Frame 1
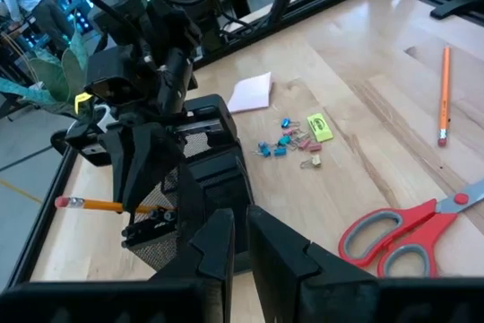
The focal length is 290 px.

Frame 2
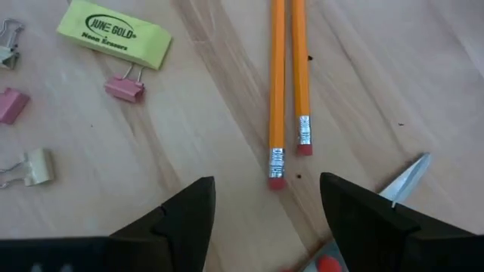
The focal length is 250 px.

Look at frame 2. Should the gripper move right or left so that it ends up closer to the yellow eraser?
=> left
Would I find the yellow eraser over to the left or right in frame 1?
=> right
